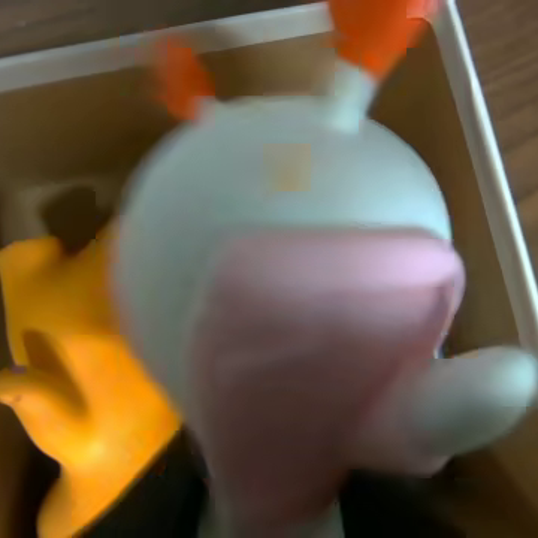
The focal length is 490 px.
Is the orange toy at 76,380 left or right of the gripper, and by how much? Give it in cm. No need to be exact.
Looks like 6cm to the left.
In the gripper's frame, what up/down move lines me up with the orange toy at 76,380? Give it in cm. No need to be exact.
Go 3cm down.
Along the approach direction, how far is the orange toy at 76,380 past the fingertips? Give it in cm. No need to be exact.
Around 6cm to go.
